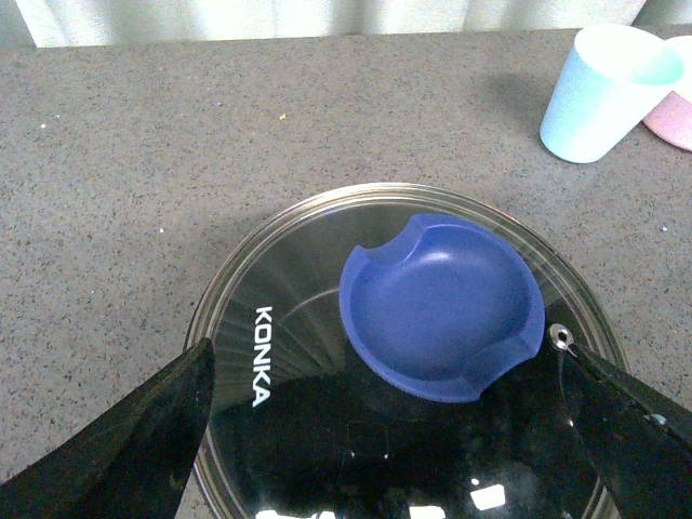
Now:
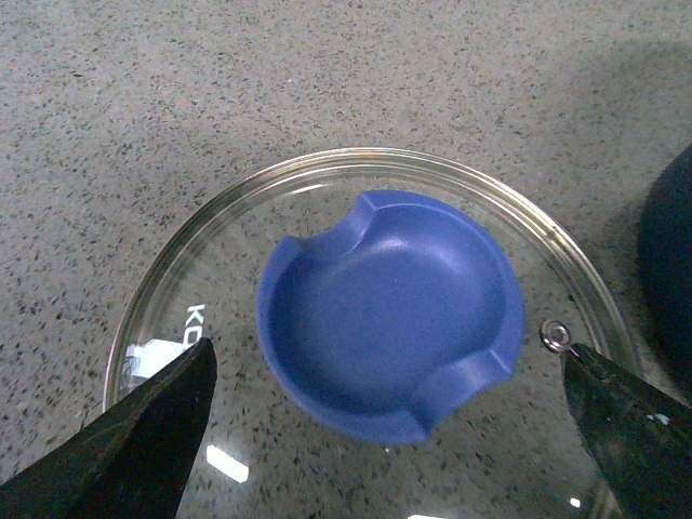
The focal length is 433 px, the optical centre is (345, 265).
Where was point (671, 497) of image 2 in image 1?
on the gripper
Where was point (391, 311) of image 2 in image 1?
moved
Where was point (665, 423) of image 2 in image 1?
on the gripper
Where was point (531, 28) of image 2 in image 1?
[170, 223]
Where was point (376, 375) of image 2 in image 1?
moved
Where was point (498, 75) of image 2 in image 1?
[141, 279]
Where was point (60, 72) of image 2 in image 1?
out of view
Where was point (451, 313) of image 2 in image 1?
moved
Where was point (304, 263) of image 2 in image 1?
moved
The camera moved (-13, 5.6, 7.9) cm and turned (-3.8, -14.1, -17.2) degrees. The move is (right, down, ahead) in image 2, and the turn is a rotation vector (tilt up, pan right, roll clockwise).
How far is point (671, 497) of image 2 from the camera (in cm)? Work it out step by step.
In image 1: it moves with the camera, so can't triangulate
Depth ~ 7.1 cm
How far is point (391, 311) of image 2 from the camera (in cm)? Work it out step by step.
In image 1: it moved, so can't triangulate
Depth ~ 9.9 cm
